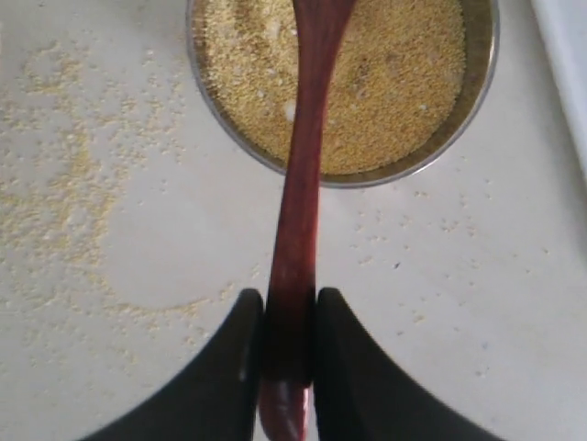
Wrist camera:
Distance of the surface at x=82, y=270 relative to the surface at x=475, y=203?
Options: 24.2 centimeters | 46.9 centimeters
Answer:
24.2 centimeters
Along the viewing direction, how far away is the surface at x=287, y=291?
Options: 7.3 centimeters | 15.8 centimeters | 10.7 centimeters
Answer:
10.7 centimeters
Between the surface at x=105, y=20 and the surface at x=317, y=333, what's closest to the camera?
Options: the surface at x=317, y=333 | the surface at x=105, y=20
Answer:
the surface at x=317, y=333
